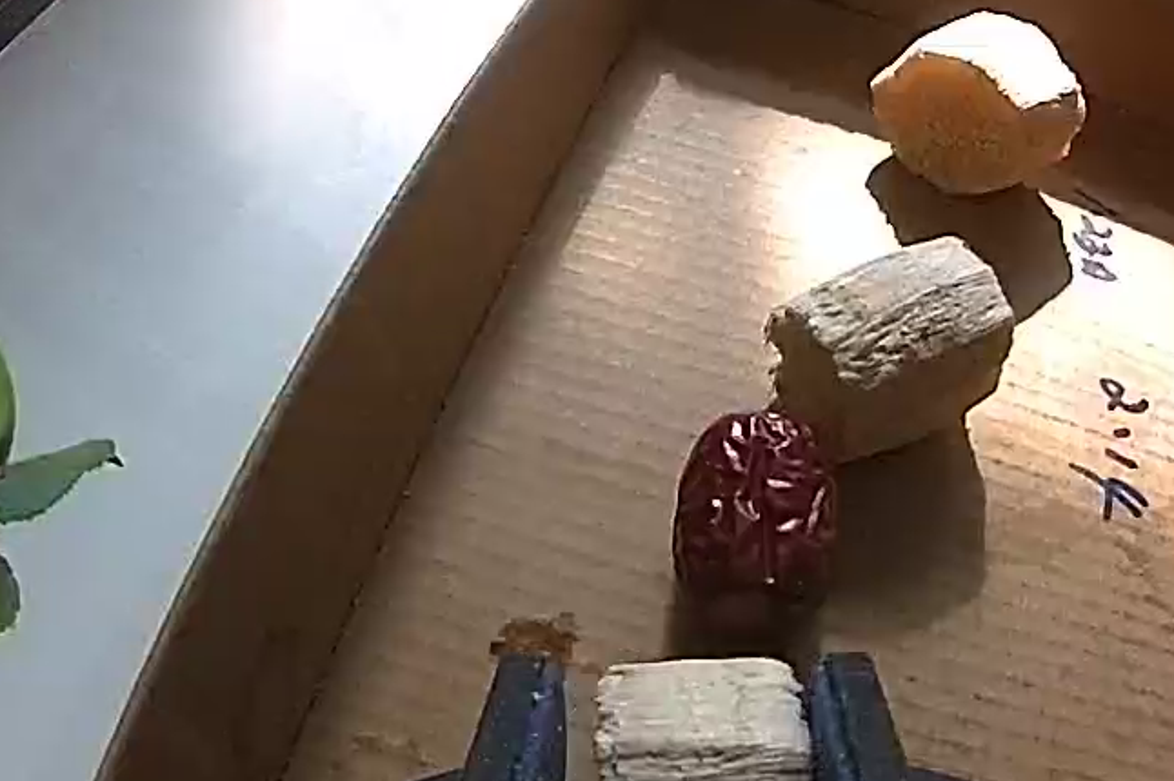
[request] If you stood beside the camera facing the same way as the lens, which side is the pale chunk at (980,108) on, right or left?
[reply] Right
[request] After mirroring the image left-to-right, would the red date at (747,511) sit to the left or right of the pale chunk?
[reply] Right
